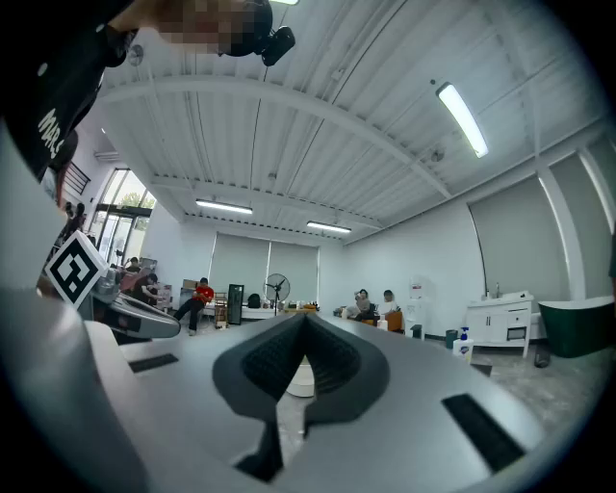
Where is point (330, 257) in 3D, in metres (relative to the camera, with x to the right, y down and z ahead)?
(0.751, 0.478, 5.033)

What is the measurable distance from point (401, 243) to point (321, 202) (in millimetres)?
2135

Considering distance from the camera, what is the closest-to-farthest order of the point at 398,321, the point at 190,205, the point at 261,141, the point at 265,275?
the point at 261,141
the point at 398,321
the point at 190,205
the point at 265,275

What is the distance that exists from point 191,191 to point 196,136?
1.148 m

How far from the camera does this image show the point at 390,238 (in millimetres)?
3491

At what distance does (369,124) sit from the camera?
4.180 ft

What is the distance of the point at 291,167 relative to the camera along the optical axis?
6.673ft

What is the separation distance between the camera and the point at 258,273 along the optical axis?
4.173 m

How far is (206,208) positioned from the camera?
3275mm

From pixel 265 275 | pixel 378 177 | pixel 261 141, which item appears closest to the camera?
pixel 261 141

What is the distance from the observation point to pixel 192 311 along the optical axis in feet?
7.383

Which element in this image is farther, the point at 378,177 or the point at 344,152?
the point at 378,177

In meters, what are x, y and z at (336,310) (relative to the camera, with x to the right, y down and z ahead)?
(0.870, 2.132, 4.367)

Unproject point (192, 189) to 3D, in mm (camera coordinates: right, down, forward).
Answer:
(-2150, -1006, 2151)

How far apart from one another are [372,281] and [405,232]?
1.593 meters

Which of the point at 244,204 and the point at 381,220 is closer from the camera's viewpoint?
the point at 244,204

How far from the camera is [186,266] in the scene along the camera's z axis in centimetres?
334.3

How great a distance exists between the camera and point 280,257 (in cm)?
454.3

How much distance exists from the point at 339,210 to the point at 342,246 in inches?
92.10

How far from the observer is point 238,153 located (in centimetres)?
175.3

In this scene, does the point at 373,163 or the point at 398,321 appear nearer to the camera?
the point at 373,163

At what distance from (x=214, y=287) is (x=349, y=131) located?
4.607 meters

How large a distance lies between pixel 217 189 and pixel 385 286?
434.4 cm
